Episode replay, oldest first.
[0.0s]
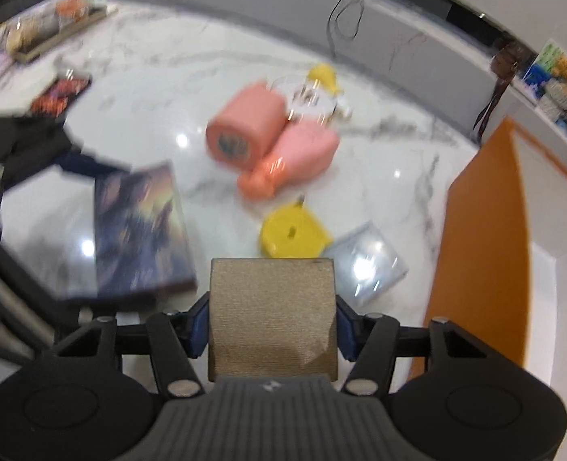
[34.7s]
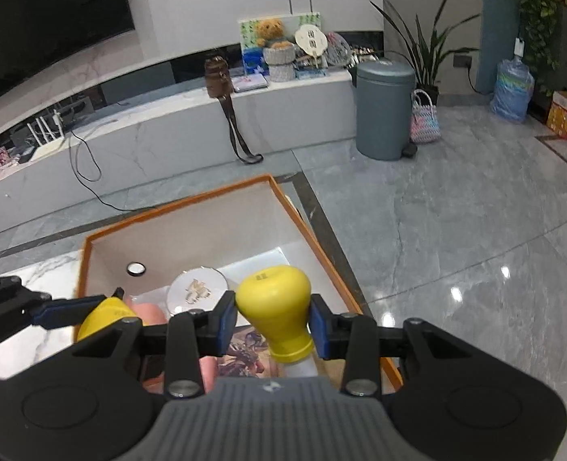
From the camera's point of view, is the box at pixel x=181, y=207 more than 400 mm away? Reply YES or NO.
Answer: NO
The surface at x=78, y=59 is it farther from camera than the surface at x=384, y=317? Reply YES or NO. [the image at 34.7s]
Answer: YES
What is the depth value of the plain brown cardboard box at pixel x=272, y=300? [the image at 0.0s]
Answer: approx. 119 mm
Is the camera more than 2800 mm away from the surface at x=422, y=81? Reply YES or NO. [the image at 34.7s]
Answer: NO
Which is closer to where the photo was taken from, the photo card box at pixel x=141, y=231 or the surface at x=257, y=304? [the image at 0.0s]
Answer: the surface at x=257, y=304
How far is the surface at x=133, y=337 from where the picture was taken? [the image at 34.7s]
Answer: approx. 75 mm
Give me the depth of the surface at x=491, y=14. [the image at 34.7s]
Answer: approx. 1229 mm
